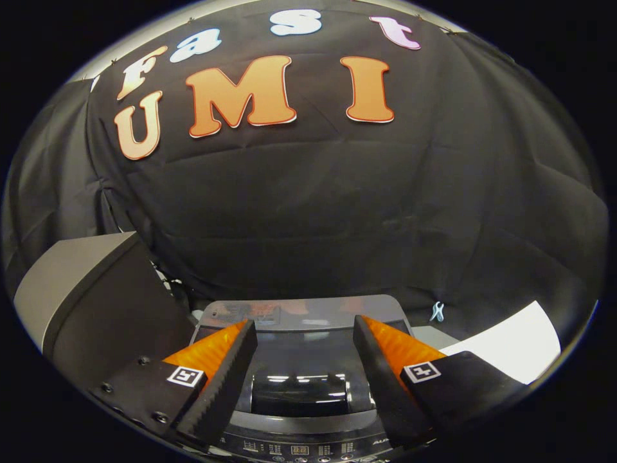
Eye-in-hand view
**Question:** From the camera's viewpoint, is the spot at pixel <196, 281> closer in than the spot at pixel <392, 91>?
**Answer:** no

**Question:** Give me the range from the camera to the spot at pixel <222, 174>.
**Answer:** Close to 677 millimetres.

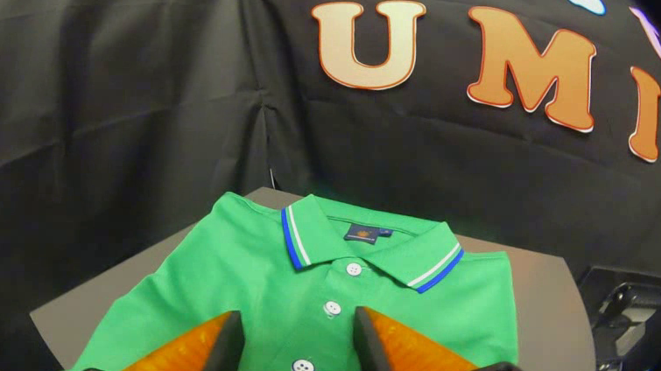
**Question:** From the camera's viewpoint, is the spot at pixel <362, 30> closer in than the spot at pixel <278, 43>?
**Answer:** yes

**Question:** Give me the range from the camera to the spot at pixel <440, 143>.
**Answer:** Close to 782 millimetres.

